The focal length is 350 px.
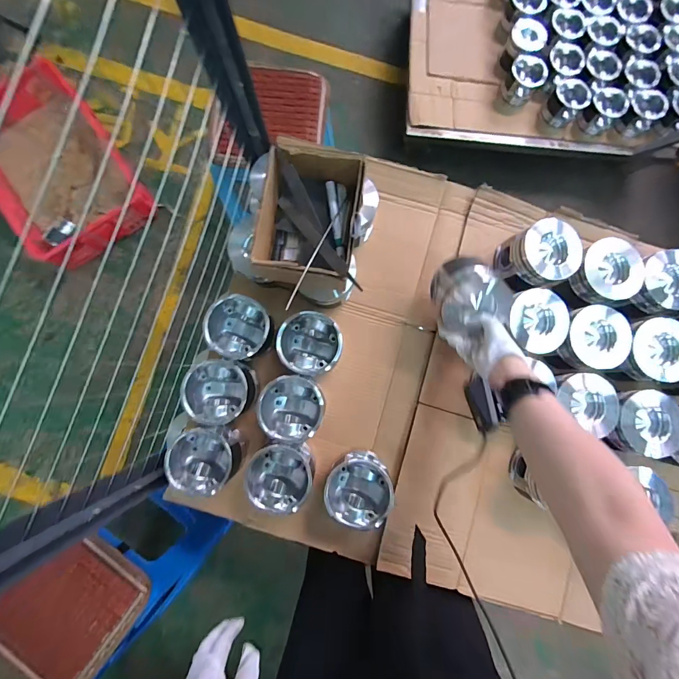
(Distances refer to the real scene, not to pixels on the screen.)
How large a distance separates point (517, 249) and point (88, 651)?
1238 mm

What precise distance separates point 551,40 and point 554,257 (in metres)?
1.073

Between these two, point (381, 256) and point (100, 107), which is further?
point (100, 107)

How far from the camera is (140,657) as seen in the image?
49.96 inches

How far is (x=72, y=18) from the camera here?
4.102ft

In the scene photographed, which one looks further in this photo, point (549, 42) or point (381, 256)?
point (549, 42)

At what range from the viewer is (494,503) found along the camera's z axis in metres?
0.666

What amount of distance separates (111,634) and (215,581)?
0.502 metres

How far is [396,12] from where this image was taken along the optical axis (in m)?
1.334

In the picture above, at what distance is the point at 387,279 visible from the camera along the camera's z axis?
0.711m

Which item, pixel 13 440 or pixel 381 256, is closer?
pixel 381 256

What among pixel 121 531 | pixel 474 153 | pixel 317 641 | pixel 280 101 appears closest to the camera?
pixel 317 641

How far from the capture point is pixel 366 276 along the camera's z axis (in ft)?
2.331

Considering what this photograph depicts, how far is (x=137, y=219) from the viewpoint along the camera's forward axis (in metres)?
1.272

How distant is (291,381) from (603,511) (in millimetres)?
442

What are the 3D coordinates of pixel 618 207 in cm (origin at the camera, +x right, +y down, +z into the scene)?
(109.4, -51.7, 136.4)

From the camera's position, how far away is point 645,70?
1.178 meters

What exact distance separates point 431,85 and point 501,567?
1433 mm

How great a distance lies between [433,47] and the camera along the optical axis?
1236 millimetres

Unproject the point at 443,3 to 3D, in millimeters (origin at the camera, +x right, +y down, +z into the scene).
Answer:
(370, -1200, 1241)

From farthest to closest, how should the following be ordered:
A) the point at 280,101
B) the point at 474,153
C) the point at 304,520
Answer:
the point at 474,153, the point at 280,101, the point at 304,520

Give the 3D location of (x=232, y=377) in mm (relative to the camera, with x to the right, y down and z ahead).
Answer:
(-191, 69, 623)

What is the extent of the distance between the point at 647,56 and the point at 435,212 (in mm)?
1197
